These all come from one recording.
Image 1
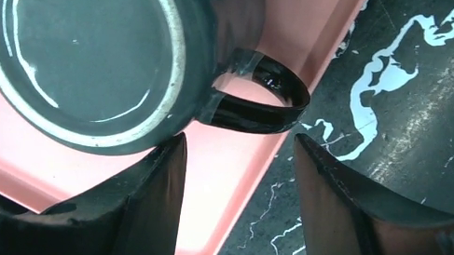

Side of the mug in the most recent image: left.
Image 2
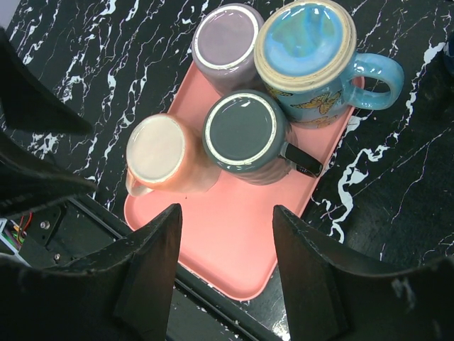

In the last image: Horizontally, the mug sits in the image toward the right.
